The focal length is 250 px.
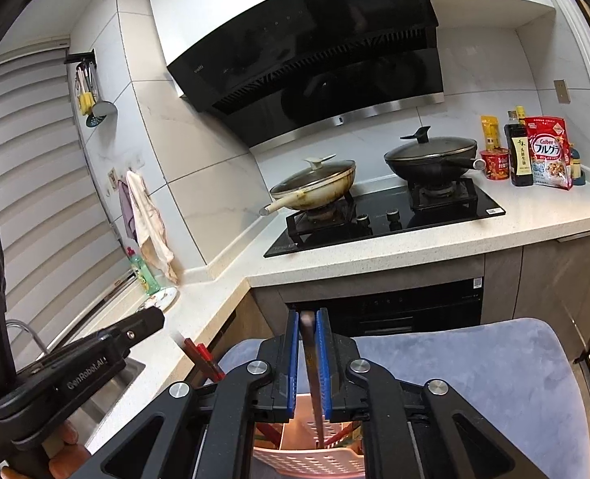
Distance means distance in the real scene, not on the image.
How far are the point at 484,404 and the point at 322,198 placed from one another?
2.284ft

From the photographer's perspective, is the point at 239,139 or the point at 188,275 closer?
the point at 188,275

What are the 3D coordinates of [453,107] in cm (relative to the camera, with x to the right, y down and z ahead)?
(64.9, -56.9, 79.4)

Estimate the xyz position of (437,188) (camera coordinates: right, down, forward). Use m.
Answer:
(0.462, -0.175, 0.720)

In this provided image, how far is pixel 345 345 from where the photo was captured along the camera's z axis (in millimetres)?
90

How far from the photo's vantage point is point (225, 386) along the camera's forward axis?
6.5cm

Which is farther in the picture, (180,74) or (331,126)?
(331,126)

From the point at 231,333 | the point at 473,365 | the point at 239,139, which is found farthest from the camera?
the point at 239,139

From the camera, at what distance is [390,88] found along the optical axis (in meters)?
0.781

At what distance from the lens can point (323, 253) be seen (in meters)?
0.700

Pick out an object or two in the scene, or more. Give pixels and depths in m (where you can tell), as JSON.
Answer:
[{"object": "brown chopstick", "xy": [312, 368]}, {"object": "pink slotted basket", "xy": [305, 462], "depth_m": 0.183}]

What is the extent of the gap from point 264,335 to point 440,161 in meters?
0.763

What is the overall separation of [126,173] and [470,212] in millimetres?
1099

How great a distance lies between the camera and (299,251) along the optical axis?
30.41 inches

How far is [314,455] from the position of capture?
0.546 feet

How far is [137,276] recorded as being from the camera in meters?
0.899

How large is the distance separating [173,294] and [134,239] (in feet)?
0.822

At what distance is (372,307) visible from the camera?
669mm
